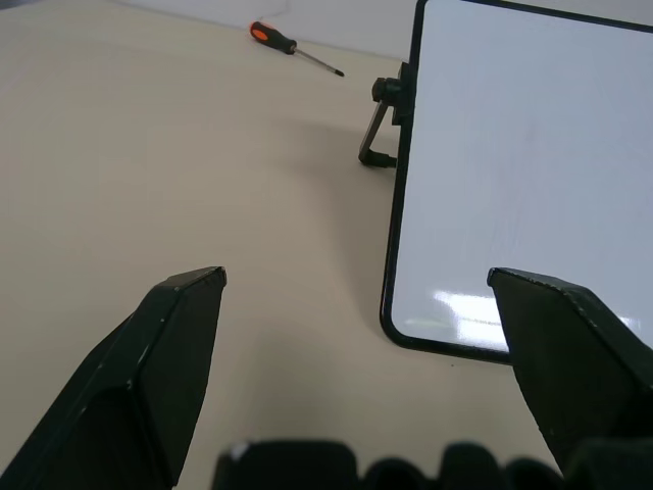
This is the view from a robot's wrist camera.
(1) Checking: how far is point column 617, row 231 from my camera right now? Reply in plain English.
Solution: Measured from the camera, point column 617, row 231 is 19.9cm away.
(2) Checking: how far is point column 401, row 364 from my camera right now? Reply in plain English.
Solution: Measured from the camera, point column 401, row 364 is 17.4cm away.
(3) Checking: how far is point column 355, row 177 from my camera right now? Reply in plain English.
Solution: Measured from the camera, point column 355, row 177 is 29.0cm away.
(4) Checking: how far is point column 309, row 57 from my camera right now? Reply in plain English.
Solution: Measured from the camera, point column 309, row 57 is 48.4cm away.
